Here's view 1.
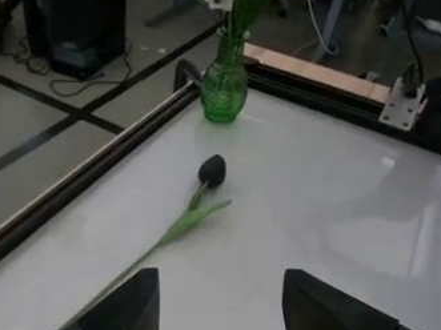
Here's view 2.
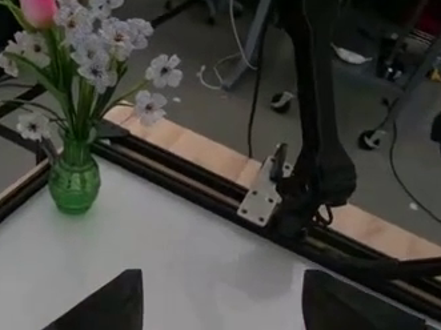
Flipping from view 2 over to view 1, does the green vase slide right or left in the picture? right
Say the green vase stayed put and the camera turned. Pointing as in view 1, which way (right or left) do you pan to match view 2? right
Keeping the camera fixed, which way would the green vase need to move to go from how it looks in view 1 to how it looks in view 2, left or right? left
